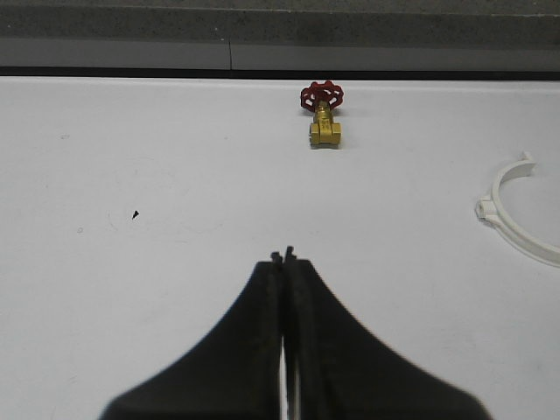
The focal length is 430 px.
Tell me if point (379, 81) is farther away than the valve at (321, 110).
yes

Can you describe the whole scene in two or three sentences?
A dark gripper reaches in from the bottom over a mostly empty white surface. Near the far edge sits a brass-colored valve with a red handwheel, and a curved white plastic piece is partly in view on the right. A dark strip runs across the top of the photo behind the surface.

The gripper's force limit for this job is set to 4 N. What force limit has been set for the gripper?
4 N

Give the depth of point (209, 377) relative to the camera.
6.5 cm

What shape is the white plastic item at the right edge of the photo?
A curved arc

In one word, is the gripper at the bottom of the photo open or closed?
Closed

